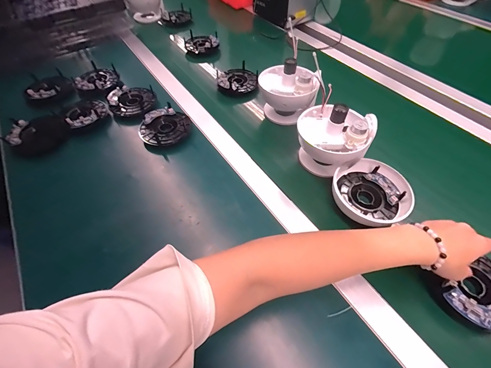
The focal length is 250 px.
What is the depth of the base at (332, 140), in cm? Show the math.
Endpoints: (297, 130), (377, 130)
Actual size: about 13.9 cm
Size in the image = 377 - 297 = 80 px
Distance = focal length * actual size / size in the image = 250 * 13.9 / 80 = 43.4 cm
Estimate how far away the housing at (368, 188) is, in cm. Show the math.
Endpoints: (331, 193), (414, 193)
Actual size: about 13.0 cm
Size in the image = 414 - 331 = 83 px
Distance = focal length * actual size / size in the image = 250 * 13.0 / 83 = 39.2 cm
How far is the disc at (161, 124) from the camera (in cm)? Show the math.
Endpoints: (140, 124), (190, 124)
Actual size: about 10.1 cm
Size in the image = 190 - 140 = 50 px
Distance = focal length * actual size / size in the image = 250 * 10.1 / 50 = 50.5 cm
